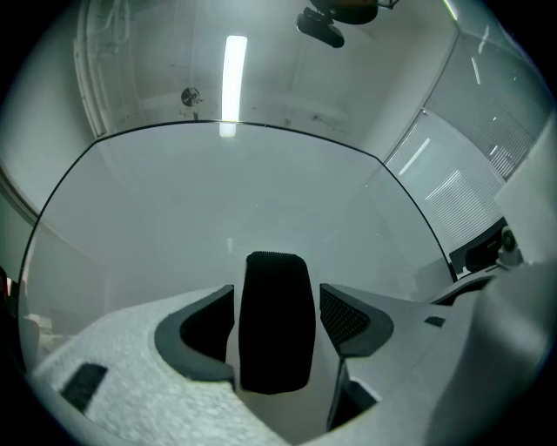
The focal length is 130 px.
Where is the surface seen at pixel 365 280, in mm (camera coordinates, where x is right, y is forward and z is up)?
(117, 149, -77)

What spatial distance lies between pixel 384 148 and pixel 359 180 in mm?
1932

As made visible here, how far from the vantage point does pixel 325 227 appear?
18.0 cm

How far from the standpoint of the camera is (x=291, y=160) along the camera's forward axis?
25.9 cm

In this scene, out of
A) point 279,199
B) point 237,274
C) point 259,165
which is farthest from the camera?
point 259,165

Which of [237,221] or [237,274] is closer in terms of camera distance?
[237,274]

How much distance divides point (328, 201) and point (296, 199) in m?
0.061

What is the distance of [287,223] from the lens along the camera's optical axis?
167 millimetres

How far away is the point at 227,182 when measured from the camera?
18.1 centimetres

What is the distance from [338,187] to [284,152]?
0.458 feet

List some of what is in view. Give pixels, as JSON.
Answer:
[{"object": "long ceiling light", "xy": [234, 73]}, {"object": "eraser", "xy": [277, 321]}]

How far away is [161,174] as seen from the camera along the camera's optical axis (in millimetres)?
159

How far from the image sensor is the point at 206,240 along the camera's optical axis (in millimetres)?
128

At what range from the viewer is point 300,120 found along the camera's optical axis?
1936 mm

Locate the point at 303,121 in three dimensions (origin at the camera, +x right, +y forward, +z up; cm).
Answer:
(43.9, 195.4, 178.1)

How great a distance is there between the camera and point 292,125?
2.001 metres

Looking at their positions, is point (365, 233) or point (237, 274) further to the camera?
point (365, 233)

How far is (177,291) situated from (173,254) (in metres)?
0.037
